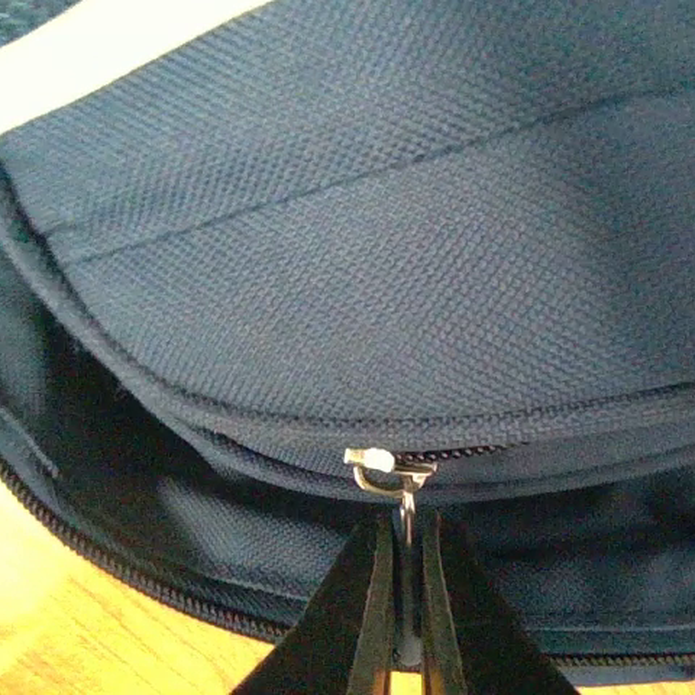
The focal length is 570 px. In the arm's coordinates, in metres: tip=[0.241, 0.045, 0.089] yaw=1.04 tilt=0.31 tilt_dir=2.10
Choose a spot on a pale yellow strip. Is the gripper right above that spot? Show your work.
Pale yellow strip: pixel (102, 39)
Spot straight below the gripper: (406, 547)
Error right in the image ≈ -0.043 m
Error up in the image ≈ 0.080 m
Image right, in the arm's axes = (cos(yaw), sin(yaw)) = (cos(1.04), sin(1.04)) = (0.506, 0.862)
Image up, in the arm's axes = (-sin(yaw), cos(yaw)) = (-0.862, 0.506)
Move = error right × image right + error up × image up = -0.043 × (0.506, 0.862) + 0.080 × (-0.862, 0.506) = (-0.091, 0.003) m
Target = tip + move = (0.241, 0.045) + (-0.091, 0.003) = (0.150, 0.048) m
Distance to move = √((-0.091)² + 0.003²) = 0.091 m
Lined up (within 0.02 m)? 0.091 ≥ 0.02, so no
